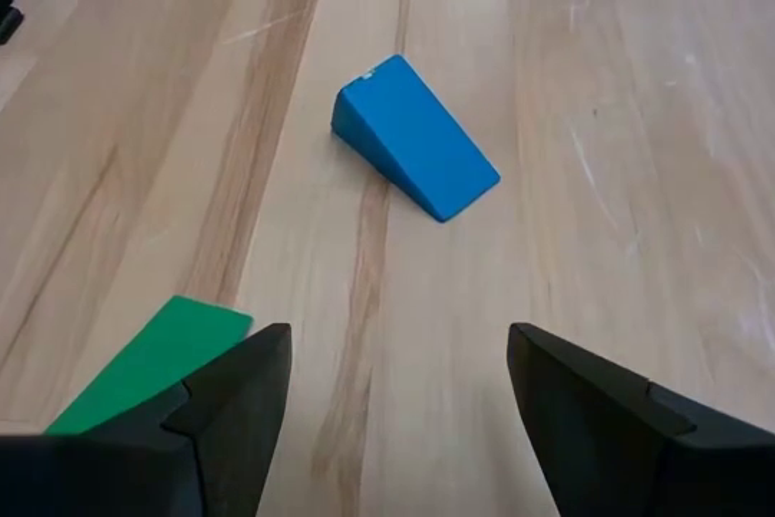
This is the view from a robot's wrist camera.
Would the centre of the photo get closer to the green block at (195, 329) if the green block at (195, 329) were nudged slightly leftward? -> No
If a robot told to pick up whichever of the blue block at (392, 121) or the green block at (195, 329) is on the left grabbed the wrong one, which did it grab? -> The blue block
